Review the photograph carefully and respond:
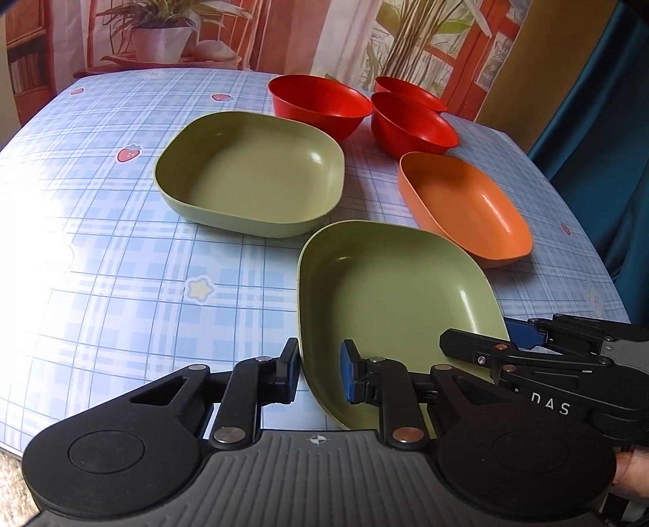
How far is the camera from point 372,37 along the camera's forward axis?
1.445 ft

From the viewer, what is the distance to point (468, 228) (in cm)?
27.2

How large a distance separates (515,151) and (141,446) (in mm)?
680

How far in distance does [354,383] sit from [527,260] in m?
0.28

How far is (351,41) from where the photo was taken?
0.45m

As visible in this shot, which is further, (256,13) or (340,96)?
(256,13)

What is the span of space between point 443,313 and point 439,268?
0.03m

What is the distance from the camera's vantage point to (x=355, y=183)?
0.891 ft

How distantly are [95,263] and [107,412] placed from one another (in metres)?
0.15

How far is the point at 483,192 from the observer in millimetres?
299

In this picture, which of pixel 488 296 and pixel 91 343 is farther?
pixel 488 296

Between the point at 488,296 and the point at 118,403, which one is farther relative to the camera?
the point at 488,296

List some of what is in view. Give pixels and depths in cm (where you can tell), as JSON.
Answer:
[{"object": "orange plate", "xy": [462, 202], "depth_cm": 29.7}, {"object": "dark blue curtain", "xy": [608, 141]}, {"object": "table", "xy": [101, 264], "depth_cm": 16.7}]

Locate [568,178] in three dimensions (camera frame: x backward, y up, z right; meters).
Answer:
(-0.475, 0.204, 0.548)

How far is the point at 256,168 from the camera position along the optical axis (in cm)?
24.5

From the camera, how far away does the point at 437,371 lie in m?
0.09

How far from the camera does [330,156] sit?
9.84 inches

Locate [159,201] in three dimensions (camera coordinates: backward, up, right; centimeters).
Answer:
(-20.7, 5.3, -12.3)
